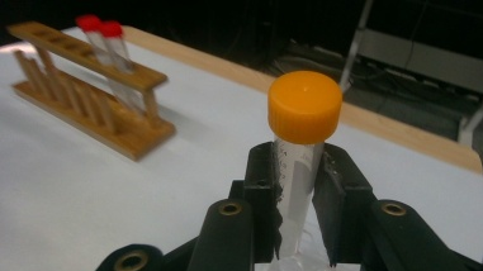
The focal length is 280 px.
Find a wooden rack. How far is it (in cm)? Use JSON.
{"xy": [131, 131], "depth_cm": 34.0}
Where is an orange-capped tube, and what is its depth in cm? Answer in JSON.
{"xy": [304, 93], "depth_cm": 6.7}
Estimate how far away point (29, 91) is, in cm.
37.7
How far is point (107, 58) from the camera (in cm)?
31.4
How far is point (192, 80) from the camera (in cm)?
47.4
